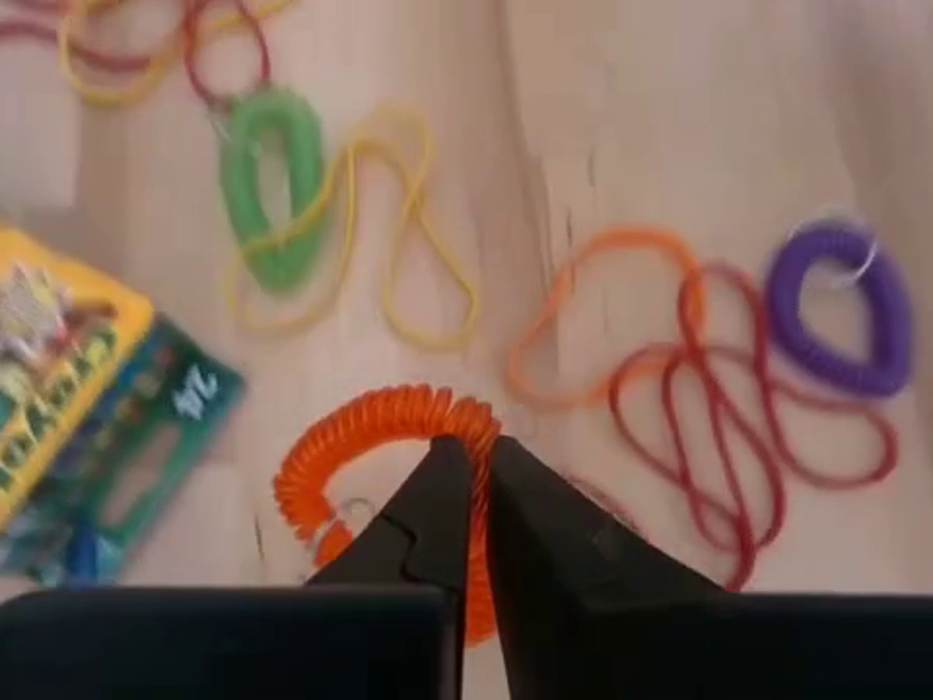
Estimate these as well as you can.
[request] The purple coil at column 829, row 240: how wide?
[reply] 4.6 centimetres
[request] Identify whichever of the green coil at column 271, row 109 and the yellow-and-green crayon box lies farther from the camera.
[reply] the green coil
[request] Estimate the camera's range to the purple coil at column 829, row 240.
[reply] 20.1 centimetres
